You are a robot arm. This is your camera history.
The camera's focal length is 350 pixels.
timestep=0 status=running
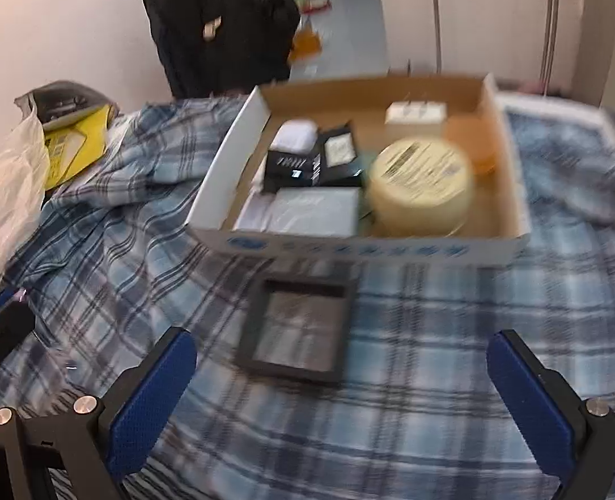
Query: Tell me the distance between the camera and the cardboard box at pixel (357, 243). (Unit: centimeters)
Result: 22.0cm
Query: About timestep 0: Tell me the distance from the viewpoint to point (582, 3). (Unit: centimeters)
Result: 81.8cm
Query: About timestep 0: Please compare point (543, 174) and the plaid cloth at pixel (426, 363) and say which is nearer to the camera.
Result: the plaid cloth at pixel (426, 363)
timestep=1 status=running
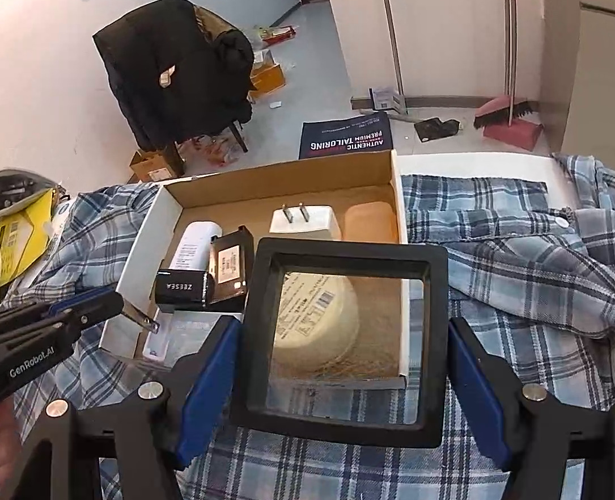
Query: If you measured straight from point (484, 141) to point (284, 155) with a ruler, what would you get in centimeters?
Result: 92.3cm
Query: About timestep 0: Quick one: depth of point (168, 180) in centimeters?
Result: 34.0cm
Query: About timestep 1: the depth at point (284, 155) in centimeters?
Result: 162.7cm
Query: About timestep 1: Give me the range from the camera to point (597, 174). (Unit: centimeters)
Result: 22.2cm
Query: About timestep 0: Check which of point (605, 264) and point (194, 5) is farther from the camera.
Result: point (194, 5)
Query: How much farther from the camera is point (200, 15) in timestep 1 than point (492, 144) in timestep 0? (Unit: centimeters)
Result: 84.9cm
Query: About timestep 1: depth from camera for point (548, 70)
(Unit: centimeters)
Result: 101.3cm
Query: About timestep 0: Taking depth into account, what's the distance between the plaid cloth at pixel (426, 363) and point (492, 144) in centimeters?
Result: 19.0cm
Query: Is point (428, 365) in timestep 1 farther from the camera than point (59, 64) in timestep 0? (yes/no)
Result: no
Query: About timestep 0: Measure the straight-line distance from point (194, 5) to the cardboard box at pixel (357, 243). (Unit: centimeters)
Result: 140.8cm
